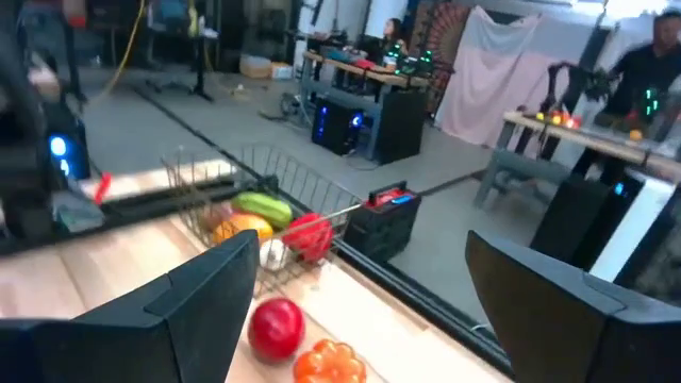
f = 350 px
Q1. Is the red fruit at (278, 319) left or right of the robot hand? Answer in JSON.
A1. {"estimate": "left"}

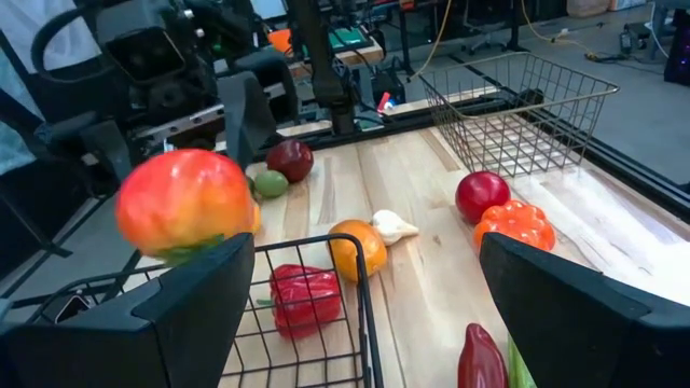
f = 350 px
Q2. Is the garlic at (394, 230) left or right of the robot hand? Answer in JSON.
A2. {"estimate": "right"}

